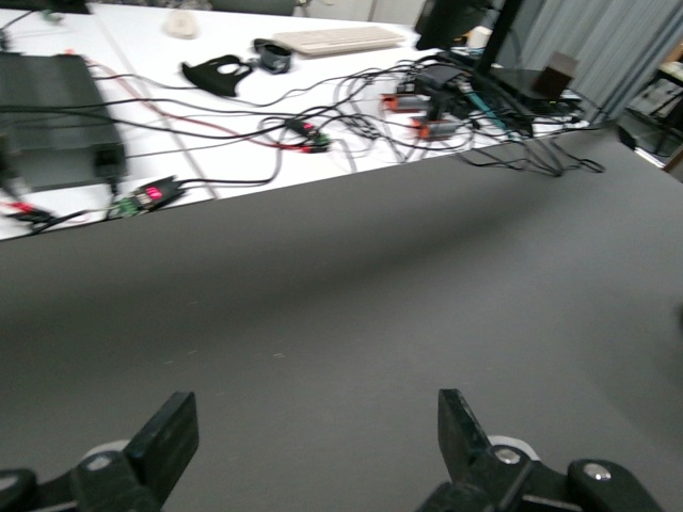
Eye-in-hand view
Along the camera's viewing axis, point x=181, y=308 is 44.1cm out.
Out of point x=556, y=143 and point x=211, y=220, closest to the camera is point x=211, y=220.
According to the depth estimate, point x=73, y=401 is 35.2cm from the camera.
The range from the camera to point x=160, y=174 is 58.1cm.
